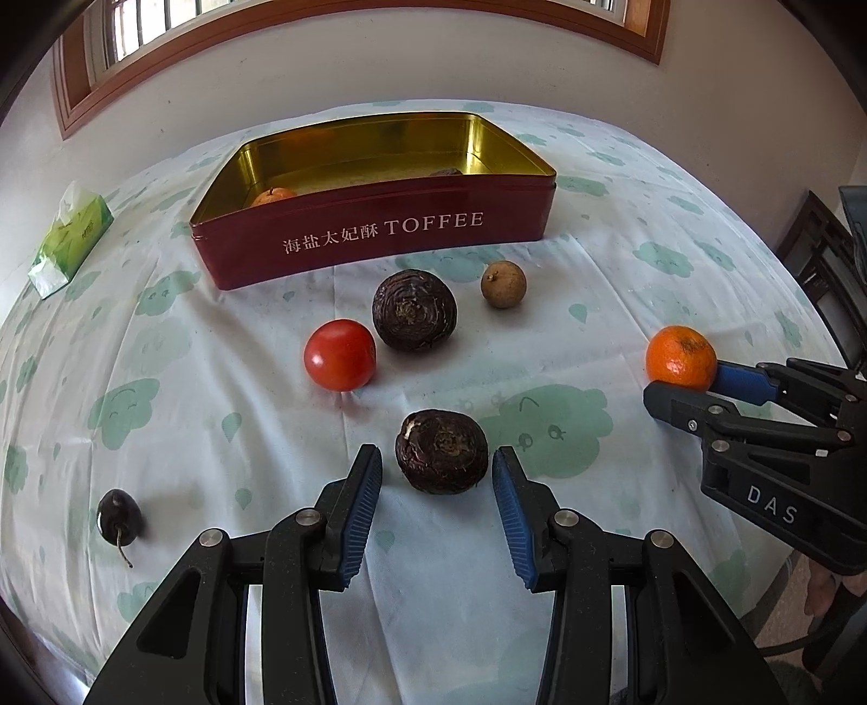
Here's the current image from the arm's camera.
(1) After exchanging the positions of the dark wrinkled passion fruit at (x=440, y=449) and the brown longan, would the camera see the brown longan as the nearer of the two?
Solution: yes
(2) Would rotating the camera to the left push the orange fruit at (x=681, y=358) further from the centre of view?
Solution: yes
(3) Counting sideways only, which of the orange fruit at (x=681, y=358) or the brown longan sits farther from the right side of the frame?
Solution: the brown longan
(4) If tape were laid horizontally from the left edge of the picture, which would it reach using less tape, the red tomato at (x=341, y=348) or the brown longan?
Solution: the red tomato
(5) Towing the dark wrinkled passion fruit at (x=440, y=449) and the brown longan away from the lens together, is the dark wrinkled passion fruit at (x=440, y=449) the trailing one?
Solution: yes
